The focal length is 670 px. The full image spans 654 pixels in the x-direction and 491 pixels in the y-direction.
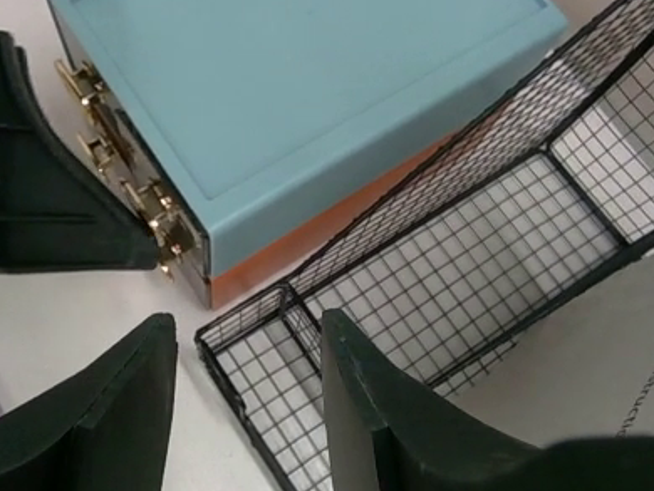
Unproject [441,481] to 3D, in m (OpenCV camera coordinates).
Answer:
(0.007, 0.015, 0.044)

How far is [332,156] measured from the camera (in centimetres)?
31.6

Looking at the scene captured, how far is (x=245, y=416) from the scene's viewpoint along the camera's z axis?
1.337 feet

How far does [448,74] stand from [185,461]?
26.9 cm

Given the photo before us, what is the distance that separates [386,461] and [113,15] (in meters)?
0.314

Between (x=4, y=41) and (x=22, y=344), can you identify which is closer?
(x=4, y=41)

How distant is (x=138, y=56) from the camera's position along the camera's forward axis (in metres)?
0.322

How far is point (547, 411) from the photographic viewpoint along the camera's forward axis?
322 mm

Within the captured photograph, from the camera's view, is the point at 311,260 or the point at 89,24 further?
the point at 311,260

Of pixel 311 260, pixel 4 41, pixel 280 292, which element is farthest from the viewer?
pixel 280 292

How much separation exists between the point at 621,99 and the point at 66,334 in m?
0.444

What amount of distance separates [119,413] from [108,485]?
0.40 inches

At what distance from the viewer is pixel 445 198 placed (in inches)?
18.52

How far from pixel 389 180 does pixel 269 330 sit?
0.125 m

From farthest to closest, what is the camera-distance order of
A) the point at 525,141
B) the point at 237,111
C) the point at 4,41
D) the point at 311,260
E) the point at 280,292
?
the point at 525,141
the point at 280,292
the point at 311,260
the point at 237,111
the point at 4,41

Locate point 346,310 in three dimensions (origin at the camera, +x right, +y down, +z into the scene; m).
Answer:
(0.012, 0.043, 0.443)

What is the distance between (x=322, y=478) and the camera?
1.330 feet

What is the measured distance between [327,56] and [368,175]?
0.068m

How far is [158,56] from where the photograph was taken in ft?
1.061

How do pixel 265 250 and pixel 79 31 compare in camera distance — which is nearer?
pixel 79 31

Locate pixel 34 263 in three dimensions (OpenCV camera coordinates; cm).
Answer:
(-12.3, 0.8, 27.0)

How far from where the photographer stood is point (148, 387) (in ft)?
0.362

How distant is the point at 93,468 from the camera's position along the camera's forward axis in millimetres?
77
